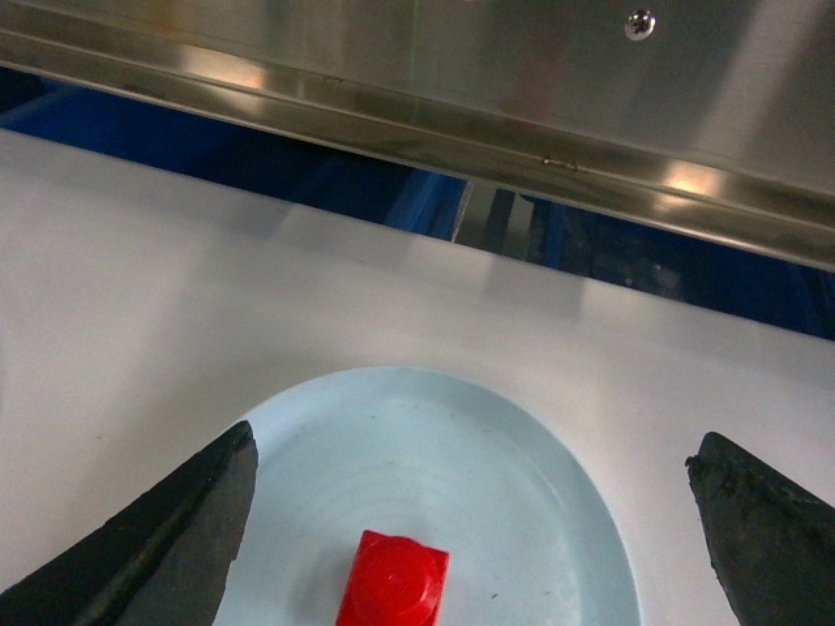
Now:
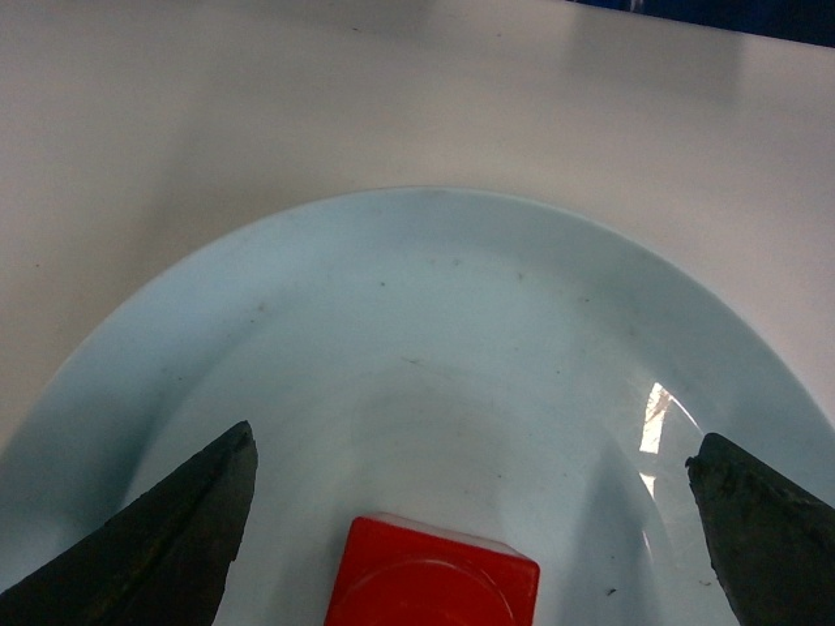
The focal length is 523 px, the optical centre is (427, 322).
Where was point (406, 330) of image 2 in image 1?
[386, 445]
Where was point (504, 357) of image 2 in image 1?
[441, 462]
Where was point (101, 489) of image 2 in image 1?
hidden
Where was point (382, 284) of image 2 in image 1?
[374, 418]
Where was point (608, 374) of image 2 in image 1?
[498, 474]
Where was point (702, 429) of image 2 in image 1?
[548, 506]
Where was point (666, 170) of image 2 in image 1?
[538, 356]
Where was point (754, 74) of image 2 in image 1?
[590, 302]
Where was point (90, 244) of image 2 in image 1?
[197, 385]
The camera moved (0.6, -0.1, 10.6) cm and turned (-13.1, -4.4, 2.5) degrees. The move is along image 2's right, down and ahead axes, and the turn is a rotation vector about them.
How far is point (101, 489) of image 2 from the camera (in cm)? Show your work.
Match in image 1: hidden, so can't triangulate
Depth ≈ 11.8 cm
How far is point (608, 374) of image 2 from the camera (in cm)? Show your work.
Match in image 1: (498, 474)
Lens distortion: small
Without the rotation = (498, 474) rotated by (13.1, 4.4, -2.5) degrees = (540, 348)
Shift in x = 540 − 608 = -68 px
Pixels from centre = 540 − 427 = 113 px
Depth = (focal length × move right − pixels from centre × move ahead) ÷ shift = (523 × 0.6 − 113 × 10.6) ÷ (-68) = (313.8 − 1197.8) ÷ (-68) = -884 ÷ (-68) = 13.0 cm
